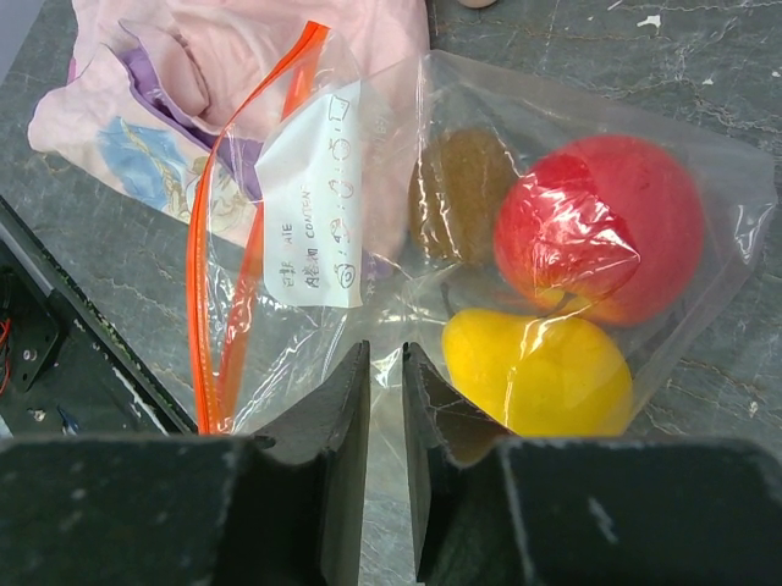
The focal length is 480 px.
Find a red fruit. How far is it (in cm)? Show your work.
Location: (601, 225)
Endpoints: (503, 203), (702, 248)
Size in the image = √((702 - 503)² + (248 - 203)²) = 204 px
Actual size ≈ 7.6 cm
Distance = focal length × actual size / size in the image = 480 × 7.6 / 204 = 17.9 cm
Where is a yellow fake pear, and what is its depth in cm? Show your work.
Location: (546, 375)
Endpoints: (449, 372), (628, 372)
Size in the image = 628 - 449 = 179 px
Actual size ≈ 7.1 cm
Distance = focal length × actual size / size in the image = 480 × 7.1 / 179 = 19.0 cm
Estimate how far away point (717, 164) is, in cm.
22.3
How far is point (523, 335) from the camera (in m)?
0.19
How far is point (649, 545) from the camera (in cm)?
3.0
